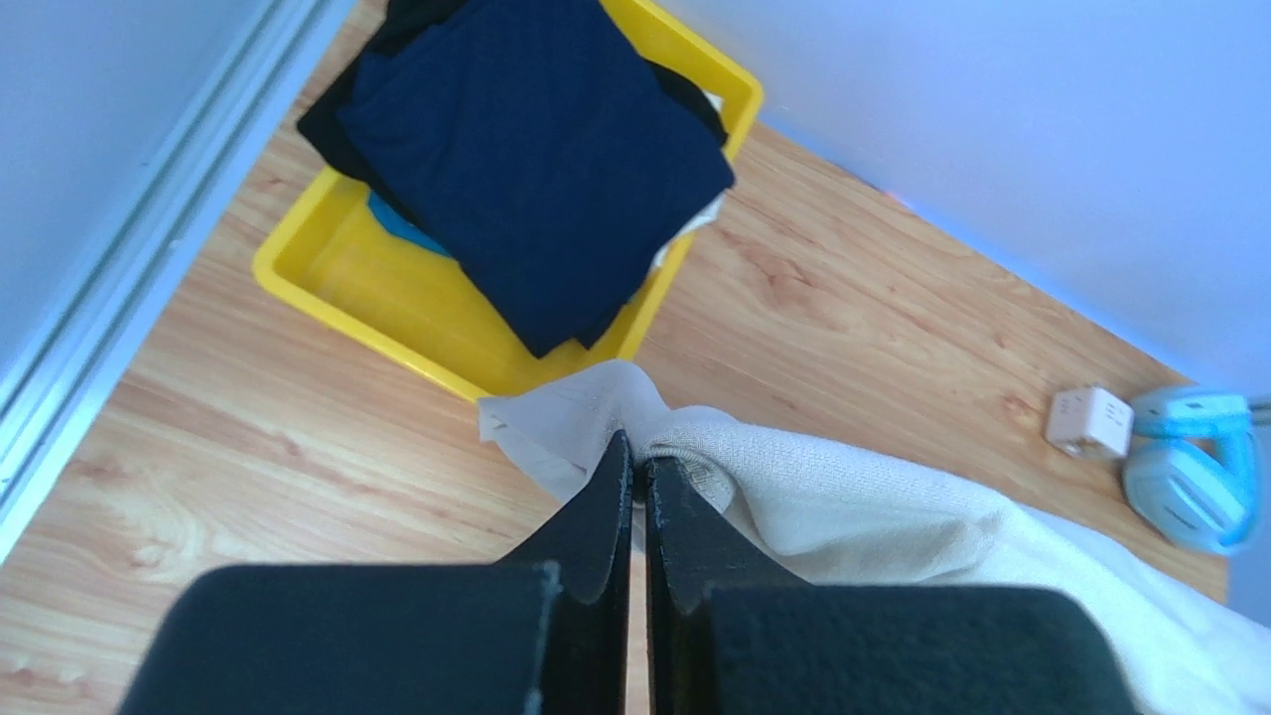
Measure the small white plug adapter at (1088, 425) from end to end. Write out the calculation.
Physical size ≈ 7.7 cm
Endpoints: (1086, 457), (1091, 385)
Size in pixels = sqrt((1091 - 1086)^2 + (457 - 385)^2) = 72 px
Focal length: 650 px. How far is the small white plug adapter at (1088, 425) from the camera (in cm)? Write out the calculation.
Distance from the camera = focal length * physical size / size in pixels = 650 * 7.7 / 72 = 69.5 cm
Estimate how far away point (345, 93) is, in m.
0.408
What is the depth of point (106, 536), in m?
0.400
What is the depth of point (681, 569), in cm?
7.5
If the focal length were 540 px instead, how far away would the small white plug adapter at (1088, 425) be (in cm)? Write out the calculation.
Distance from the camera = focal length * physical size / size in pixels = 540 * 7.7 / 72 = 57.8 cm
